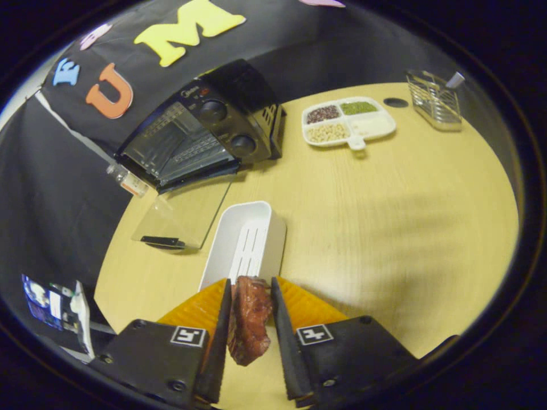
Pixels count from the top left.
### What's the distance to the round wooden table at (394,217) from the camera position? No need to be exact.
16 centimeters

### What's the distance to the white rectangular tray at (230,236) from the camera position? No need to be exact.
22 centimeters

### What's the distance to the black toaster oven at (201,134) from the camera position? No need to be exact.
48 centimeters

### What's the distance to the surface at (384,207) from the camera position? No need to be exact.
18 centimeters

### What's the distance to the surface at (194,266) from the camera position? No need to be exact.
25 centimeters

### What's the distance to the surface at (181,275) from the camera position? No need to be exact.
24 centimeters

